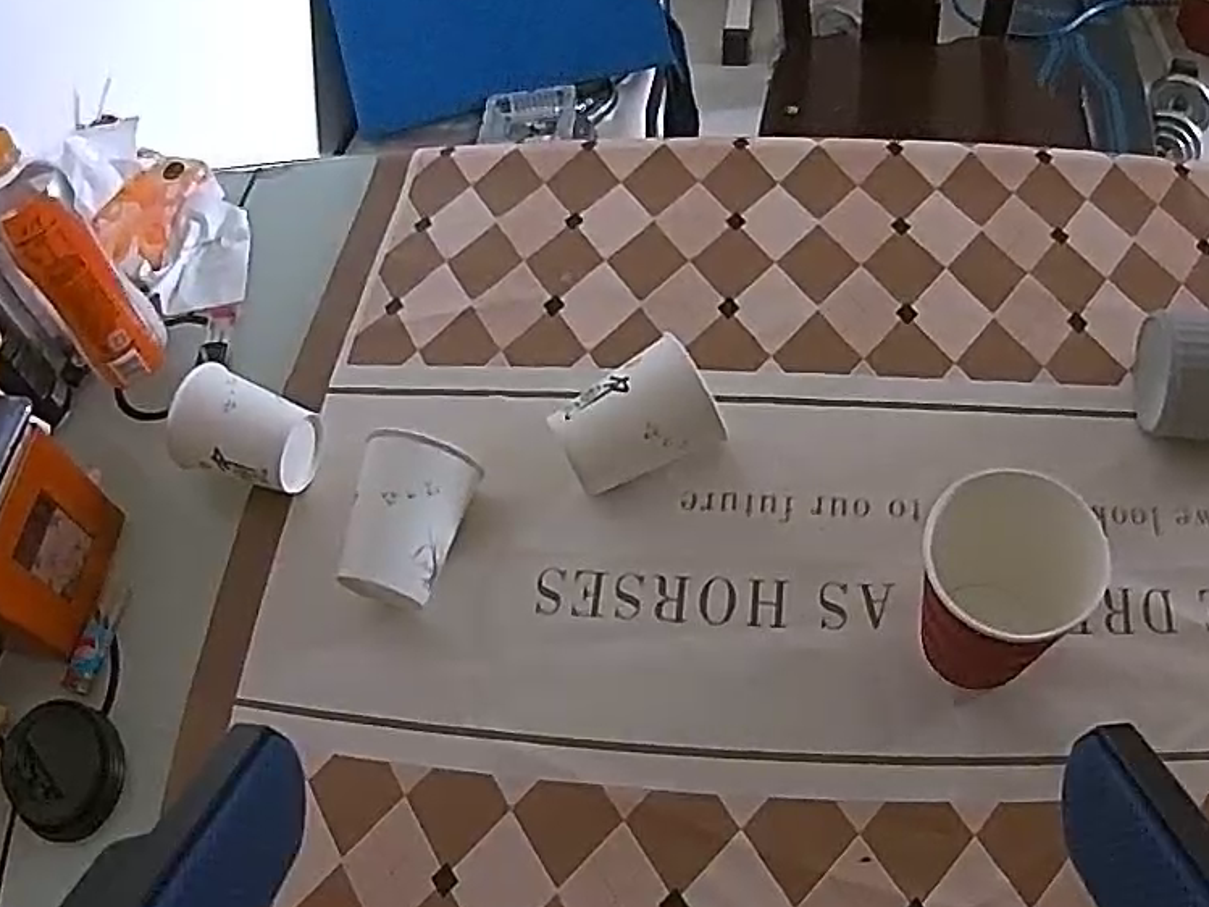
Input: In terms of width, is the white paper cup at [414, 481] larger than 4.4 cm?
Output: yep
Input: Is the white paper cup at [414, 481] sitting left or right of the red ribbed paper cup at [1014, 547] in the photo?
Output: left
